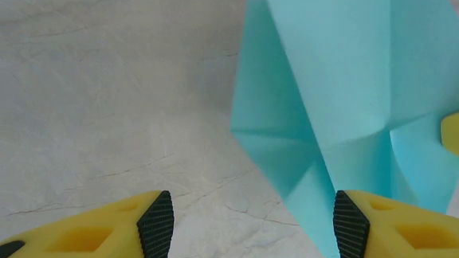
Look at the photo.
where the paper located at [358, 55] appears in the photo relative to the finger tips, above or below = above
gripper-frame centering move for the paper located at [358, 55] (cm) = 5.0 right and 2.2 up
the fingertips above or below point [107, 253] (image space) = above
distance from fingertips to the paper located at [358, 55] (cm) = 8.9
